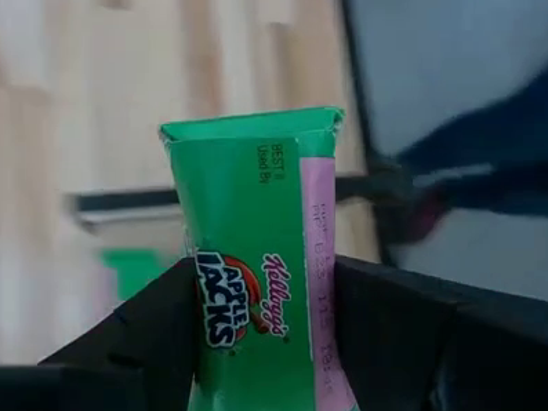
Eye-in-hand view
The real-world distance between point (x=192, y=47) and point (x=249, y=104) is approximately 8.4 cm.
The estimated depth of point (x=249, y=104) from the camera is 46.9 cm.
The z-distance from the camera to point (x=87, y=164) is 40.7 cm.
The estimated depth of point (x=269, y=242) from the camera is 8.9 cm.
